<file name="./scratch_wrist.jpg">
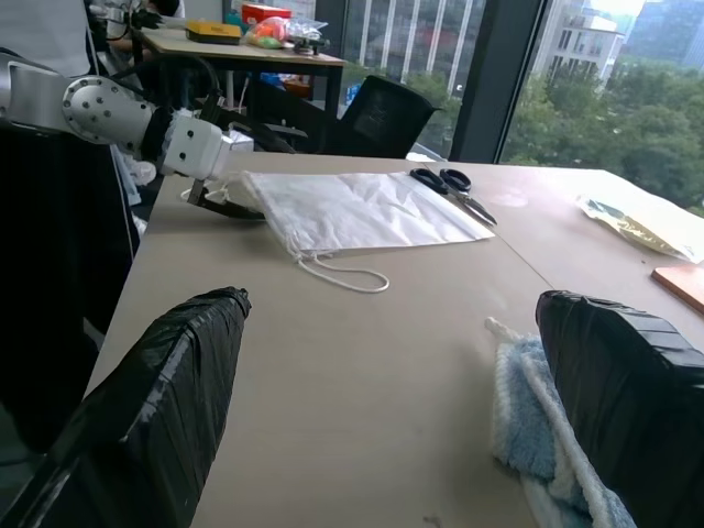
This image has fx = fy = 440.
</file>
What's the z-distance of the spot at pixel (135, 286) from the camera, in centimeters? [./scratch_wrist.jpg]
I'd estimate 35.3 cm.
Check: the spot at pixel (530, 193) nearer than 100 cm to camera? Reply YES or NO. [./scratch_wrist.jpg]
YES
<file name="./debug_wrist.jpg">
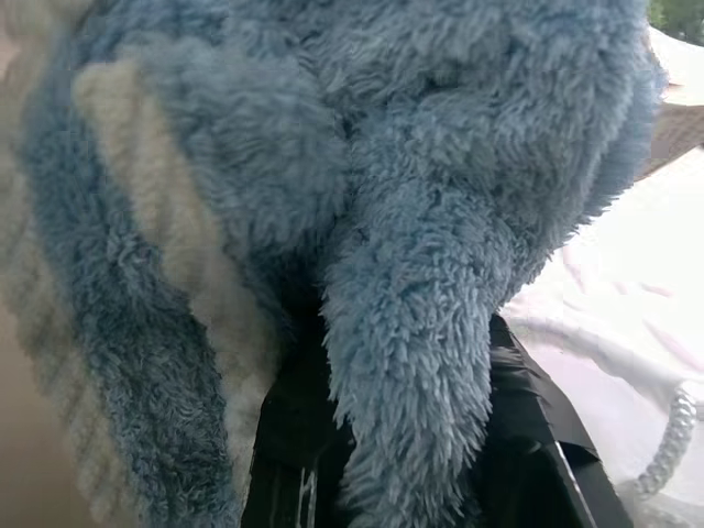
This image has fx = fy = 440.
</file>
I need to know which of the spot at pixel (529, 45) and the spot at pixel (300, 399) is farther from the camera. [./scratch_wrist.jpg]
The spot at pixel (529, 45) is further.
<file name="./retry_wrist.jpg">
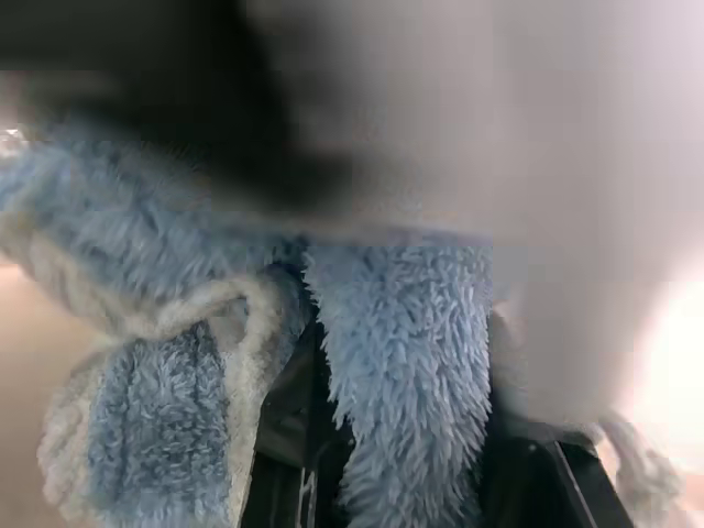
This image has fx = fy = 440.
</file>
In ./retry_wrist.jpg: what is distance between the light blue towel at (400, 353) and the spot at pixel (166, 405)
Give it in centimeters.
I'd say 5.3 cm.
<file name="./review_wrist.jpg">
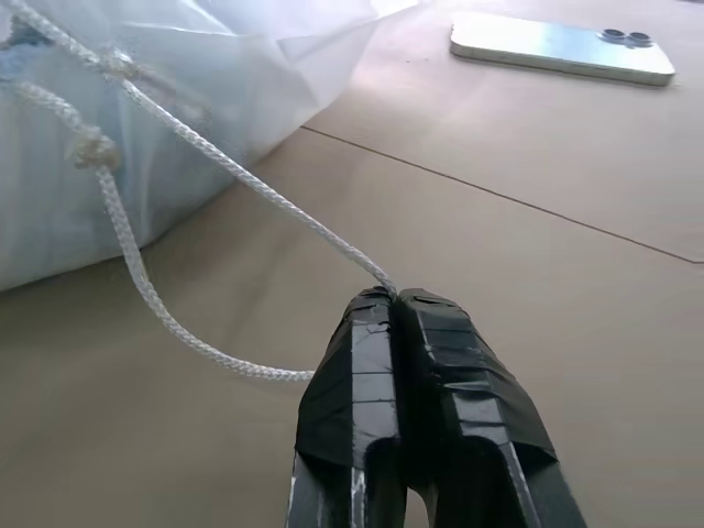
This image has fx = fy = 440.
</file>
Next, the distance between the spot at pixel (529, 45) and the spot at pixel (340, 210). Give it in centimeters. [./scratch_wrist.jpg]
Around 122.1 cm, point to point.
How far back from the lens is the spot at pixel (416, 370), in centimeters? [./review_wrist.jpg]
Close to 6.6 cm.
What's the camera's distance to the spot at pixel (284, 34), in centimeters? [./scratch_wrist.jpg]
Looks like 154.8 cm.
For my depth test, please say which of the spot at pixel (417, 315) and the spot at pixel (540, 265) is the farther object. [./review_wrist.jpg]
The more distant is the spot at pixel (540, 265).
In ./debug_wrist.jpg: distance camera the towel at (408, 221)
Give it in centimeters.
5.8 cm.
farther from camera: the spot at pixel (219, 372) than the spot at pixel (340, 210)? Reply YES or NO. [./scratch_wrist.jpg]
NO
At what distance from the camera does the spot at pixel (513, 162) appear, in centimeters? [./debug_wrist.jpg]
The camera is 5.9 cm from the spot at pixel (513, 162).
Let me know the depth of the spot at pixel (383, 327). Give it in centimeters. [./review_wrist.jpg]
The spot at pixel (383, 327) sits about 7.4 cm away.
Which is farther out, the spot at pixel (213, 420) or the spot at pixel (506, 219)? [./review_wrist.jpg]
The spot at pixel (506, 219) is further away.
